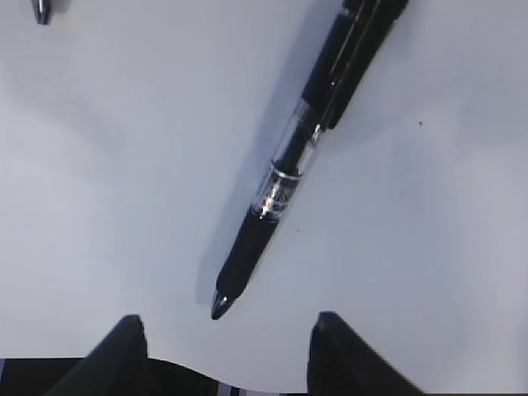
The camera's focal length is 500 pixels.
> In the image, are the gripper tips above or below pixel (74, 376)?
above
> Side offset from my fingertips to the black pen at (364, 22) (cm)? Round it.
right by 4 cm
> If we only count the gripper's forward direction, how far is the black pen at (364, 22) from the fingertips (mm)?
45 mm
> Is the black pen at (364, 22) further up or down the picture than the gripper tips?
up
